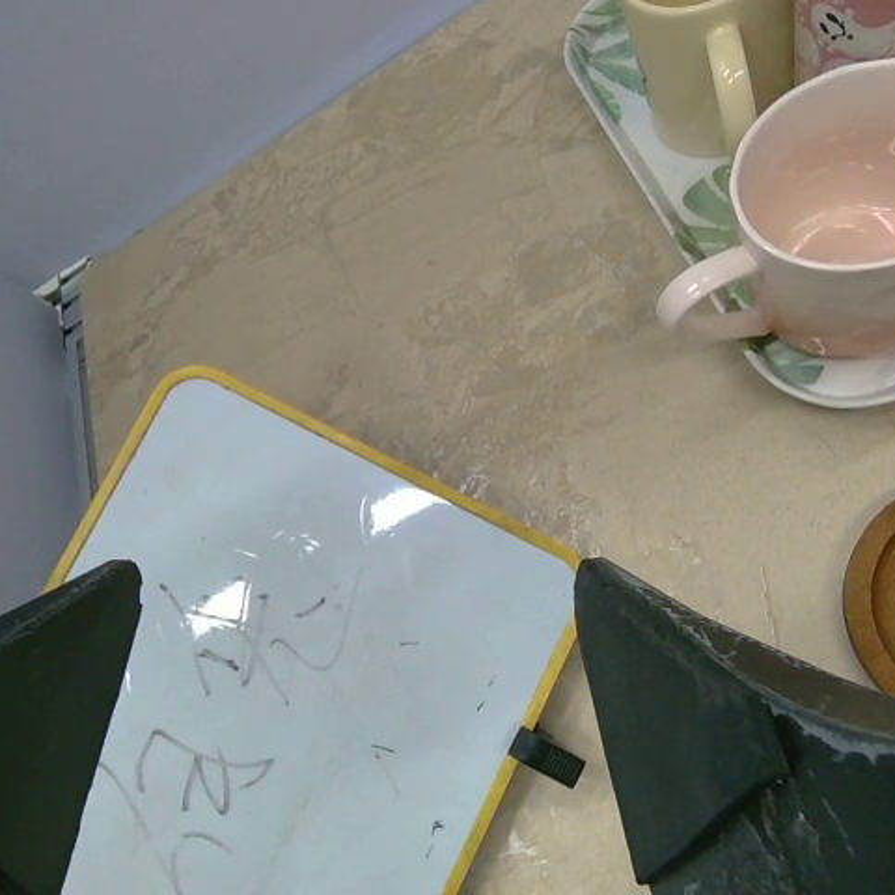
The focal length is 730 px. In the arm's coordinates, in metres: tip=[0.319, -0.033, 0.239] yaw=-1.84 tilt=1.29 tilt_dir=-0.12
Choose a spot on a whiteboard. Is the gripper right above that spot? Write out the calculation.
Whiteboard: pixel (351, 642)
Going straight down, the gripper lands at: (593, 687)
Gap right in the image ≈ -0.084 m
Gap up in the image ≈ 0.016 m
Image right, in the arm's axes = (cos(yaw), sin(yaw)) = (cos(-1.84), sin(-1.84)) = (-0.266, -0.964)
Image up, in the arm's axes = (-sin(yaw), cos(yaw)) = (0.964, -0.266)
Move = gap right * image right + gap up * image up = -0.084 * (-0.266, -0.964) + 0.016 * (0.964, -0.266) = (0.038, 0.077) m
Goal = tip + move = (0.319, -0.033) + (0.038, 0.077) = (0.357, 0.044) m
Distance to move = sqrt(0.038^2 + 0.077^2) = 0.086 m
Lined up (within 0.02 m)? 0.086 >= 0.02, so no
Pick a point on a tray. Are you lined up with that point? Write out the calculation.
Tray: pixel (687, 187)
Going straight down, the gripper lands at: (593, 687)
Gap right in the image ≈ 0.083 m
Gap up in the image ≈ 0.249 m
Image right, in the arm's axes = (cos(yaw), sin(yaw)) = (cos(-1.84), sin(-1.84)) = (-0.266, -0.964)
Image up, in the arm's axes = (-sin(yaw), cos(yaw)) = (0.964, -0.266)
Move = gap right * image right + gap up * image up = 0.083 * (-0.266, -0.964) + 0.249 * (0.964, -0.266) = (0.218, -0.146) m
Goal = tip + move = (0.319, -0.033) + (0.218, -0.146) = (0.537, -0.179) m
Distance to move = sqrt(0.218^2 + (-0.146)^2) = 0.262 m
Lined up (within 0.02 m)? 0.262 >= 0.02, so no
